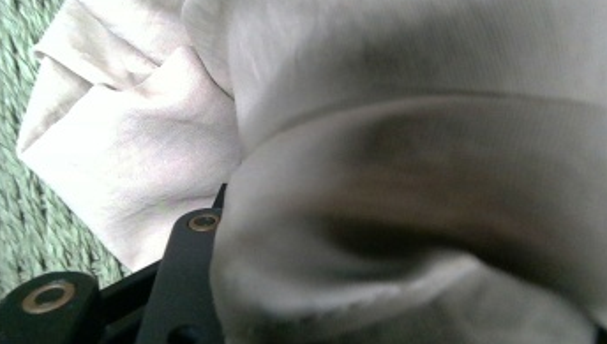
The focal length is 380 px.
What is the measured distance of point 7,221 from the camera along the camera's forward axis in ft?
0.444

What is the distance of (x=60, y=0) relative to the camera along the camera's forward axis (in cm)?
12.6

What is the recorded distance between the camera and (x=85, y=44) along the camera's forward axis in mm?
119

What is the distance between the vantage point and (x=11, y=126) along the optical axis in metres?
0.132

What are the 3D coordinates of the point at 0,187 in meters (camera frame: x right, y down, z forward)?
(-0.105, 0.005, 0.135)

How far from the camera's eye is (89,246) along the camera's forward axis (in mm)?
136

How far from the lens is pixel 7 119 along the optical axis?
0.133 m

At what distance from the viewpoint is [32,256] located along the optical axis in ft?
0.444

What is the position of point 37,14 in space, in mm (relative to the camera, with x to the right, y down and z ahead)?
(-90, -53, 130)

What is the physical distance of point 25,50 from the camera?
0.130 meters
